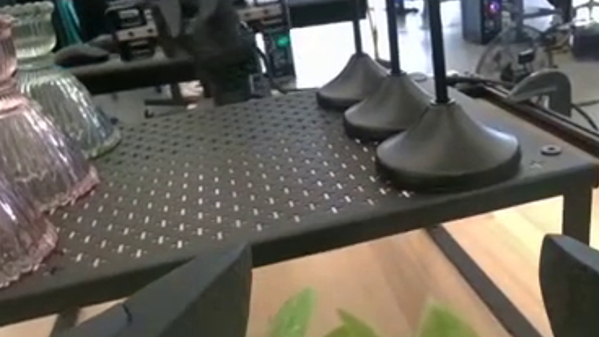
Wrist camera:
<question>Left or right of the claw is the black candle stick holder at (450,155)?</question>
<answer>right</answer>
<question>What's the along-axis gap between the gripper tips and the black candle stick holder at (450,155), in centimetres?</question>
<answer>around 12.5cm</answer>
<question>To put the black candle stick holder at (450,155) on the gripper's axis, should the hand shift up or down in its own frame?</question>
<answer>down</answer>
